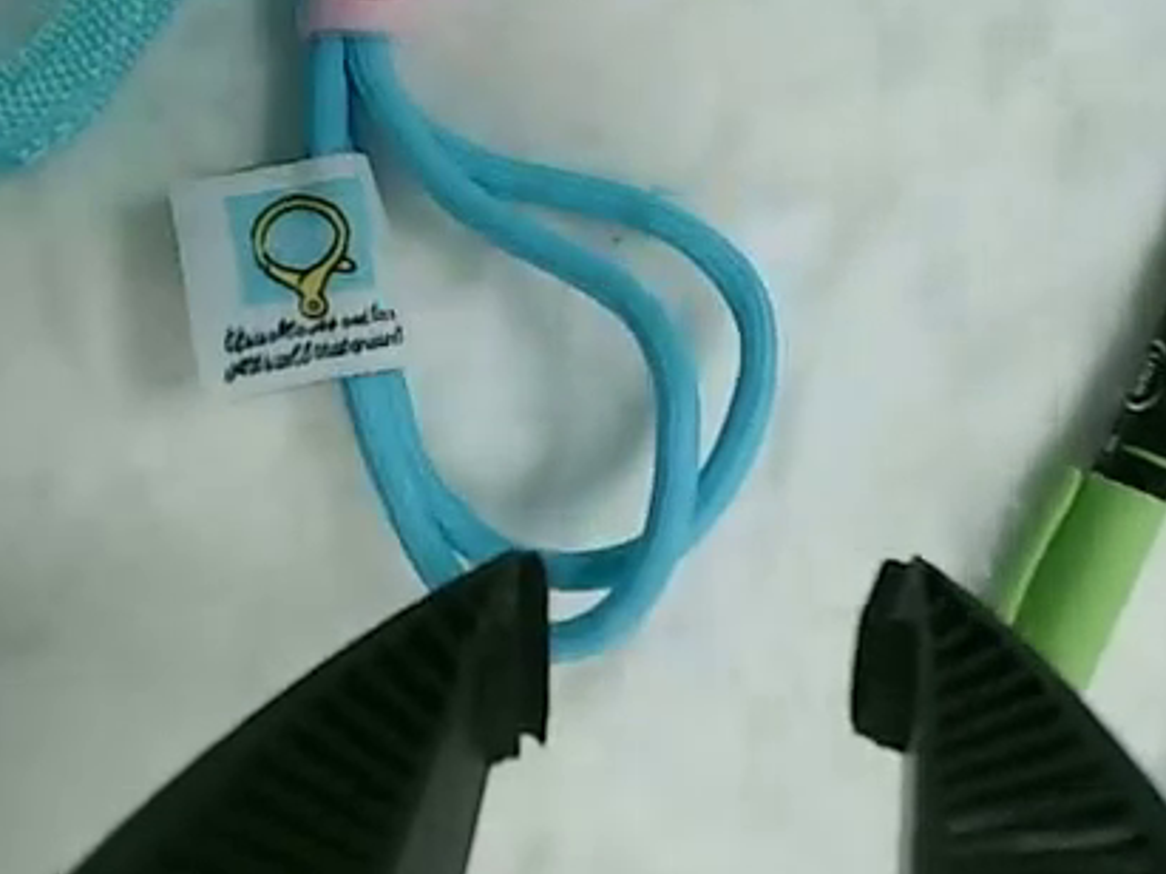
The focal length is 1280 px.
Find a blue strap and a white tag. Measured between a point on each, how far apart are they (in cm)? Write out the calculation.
Blue strap: pixel (475, 183), depth: about 17.2 cm
White tag: pixel (279, 245), depth: about 17.1 cm
Gap in the image plane: about 2.7 cm
Depth gap = 17.2 - 17.1 = 0.1 cm
Distance = sqrt(gap in the image plane^2 + depth gap^2) = sqrt(2.7^2 + 0.1^2) = 2.7 cm
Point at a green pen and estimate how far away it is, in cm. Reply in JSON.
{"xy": [1068, 580], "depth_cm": 18.8}
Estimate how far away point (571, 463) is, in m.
0.181
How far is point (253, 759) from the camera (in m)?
0.102
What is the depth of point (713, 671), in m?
0.188
